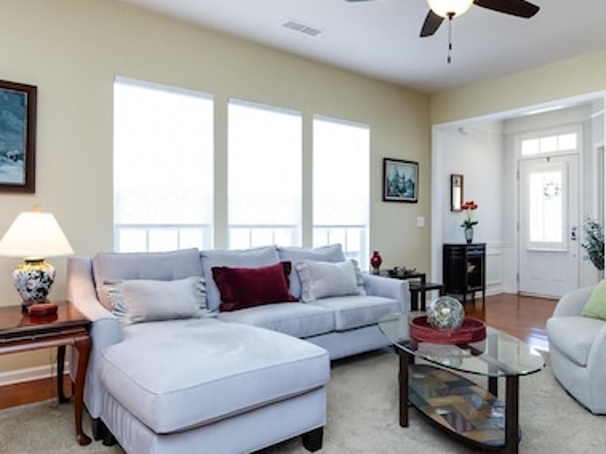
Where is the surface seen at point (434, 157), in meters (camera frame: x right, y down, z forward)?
(1.77, -0.93, 6.03)

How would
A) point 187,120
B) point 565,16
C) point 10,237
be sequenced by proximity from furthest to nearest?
point 187,120 > point 565,16 > point 10,237

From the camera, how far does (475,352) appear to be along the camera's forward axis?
2276mm

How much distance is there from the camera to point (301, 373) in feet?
7.20

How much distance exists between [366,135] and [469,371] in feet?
12.6

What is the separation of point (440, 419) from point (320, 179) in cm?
317

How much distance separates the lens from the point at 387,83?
5.58m

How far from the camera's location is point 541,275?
6703mm

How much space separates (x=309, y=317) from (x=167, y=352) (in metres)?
1.31

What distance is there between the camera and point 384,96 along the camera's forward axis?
5.57 meters

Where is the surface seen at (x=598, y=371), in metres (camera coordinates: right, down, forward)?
(1.69, 0.82, 2.47)

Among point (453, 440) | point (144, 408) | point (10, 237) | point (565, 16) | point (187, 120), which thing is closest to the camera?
point (144, 408)

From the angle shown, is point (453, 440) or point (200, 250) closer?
point (453, 440)

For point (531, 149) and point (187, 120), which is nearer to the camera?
point (187, 120)

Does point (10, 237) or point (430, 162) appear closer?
point (10, 237)

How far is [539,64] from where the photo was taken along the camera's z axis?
4648 mm

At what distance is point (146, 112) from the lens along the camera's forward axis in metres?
4.05

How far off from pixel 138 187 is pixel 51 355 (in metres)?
1.38

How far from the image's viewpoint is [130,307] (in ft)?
9.87

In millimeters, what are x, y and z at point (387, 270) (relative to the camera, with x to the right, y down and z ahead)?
(1004, 506, 5334)

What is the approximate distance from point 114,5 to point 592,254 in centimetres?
539

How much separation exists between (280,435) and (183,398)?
1.80ft

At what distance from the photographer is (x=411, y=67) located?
498 centimetres
